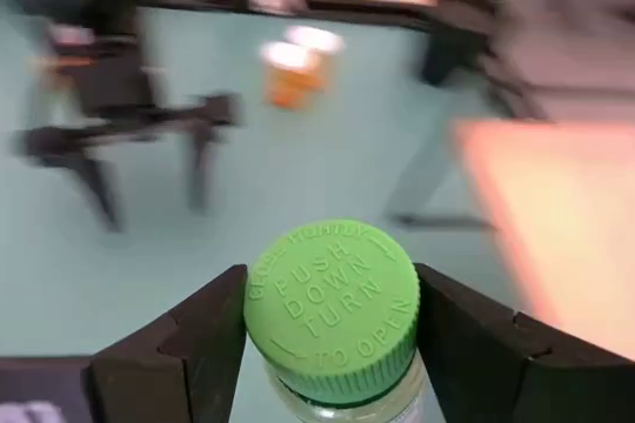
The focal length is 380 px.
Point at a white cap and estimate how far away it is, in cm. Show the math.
Location: (288, 56)
Opposite edges: (263, 56), (308, 56)
Size in the image = 308 − 263 = 45 px
Real size ≈ 5.4 cm
Distance = focal length × real size / size in the image = 380 × 5.4 / 45 = 45.6 cm
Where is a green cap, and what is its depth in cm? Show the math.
Location: (332, 289)
Opposite edges: (245, 311), (418, 311)
Size in the image = 418 − 245 = 173 px
Real size ≈ 3.9 cm
Distance = focal length × real size / size in the image = 380 × 3.9 / 173 = 8.6 cm
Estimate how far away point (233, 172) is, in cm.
41.5
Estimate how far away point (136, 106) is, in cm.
29.5
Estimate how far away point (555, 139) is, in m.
0.286
